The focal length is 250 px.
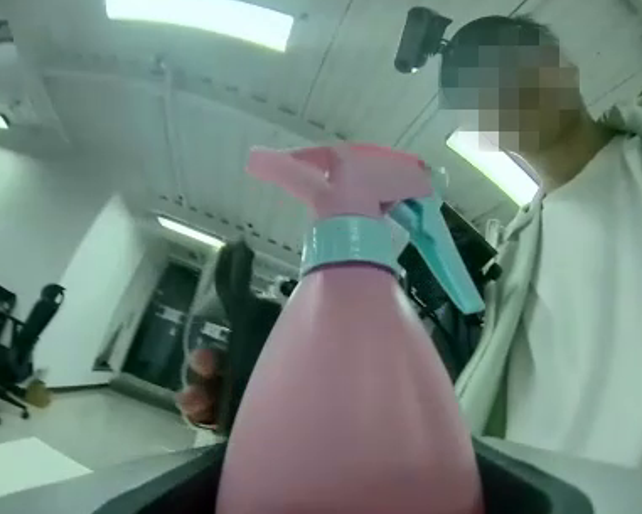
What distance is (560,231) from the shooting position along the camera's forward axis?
8.84 inches

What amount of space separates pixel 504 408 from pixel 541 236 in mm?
210

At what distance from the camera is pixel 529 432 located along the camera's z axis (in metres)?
0.138

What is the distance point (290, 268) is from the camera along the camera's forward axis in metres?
2.813

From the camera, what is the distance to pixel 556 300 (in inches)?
7.45

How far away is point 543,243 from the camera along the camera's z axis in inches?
9.64

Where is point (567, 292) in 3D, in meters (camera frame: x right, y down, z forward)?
(0.234, 0.020, 0.181)

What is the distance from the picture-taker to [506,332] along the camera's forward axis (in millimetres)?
213

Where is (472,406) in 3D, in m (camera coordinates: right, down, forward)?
(0.142, 0.134, 0.183)

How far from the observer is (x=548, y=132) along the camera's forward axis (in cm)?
23.5

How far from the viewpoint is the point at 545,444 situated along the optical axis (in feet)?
0.388

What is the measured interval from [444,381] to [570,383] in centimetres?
19.1

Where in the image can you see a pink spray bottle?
(346, 432)
